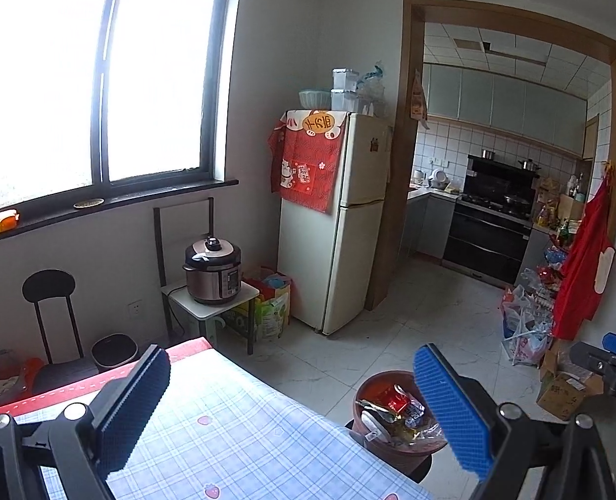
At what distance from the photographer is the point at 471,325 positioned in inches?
86.04

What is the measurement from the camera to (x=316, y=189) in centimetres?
167.8

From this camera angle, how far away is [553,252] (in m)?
2.003

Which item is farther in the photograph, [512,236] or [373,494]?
[512,236]

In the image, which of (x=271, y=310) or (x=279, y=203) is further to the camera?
(x=279, y=203)

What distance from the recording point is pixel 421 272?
305.5cm

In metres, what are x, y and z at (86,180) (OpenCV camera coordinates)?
(-1.037, -0.346, 1.140)

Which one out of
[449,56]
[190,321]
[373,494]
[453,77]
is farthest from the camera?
[453,77]

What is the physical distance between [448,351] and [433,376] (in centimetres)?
210.0

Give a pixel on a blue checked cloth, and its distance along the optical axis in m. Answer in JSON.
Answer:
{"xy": [242, 471], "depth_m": 0.409}

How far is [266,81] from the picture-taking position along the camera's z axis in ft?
5.463

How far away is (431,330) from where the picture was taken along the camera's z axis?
2.088 m

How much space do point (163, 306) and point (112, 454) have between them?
1.696 meters

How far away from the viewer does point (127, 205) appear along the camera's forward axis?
4.023 ft

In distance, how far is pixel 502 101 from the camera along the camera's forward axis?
100.48 inches

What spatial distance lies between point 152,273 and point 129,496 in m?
1.286

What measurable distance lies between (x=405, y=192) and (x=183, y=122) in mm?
1572

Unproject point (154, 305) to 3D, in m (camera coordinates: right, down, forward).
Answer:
(-0.840, 0.301, 1.503)
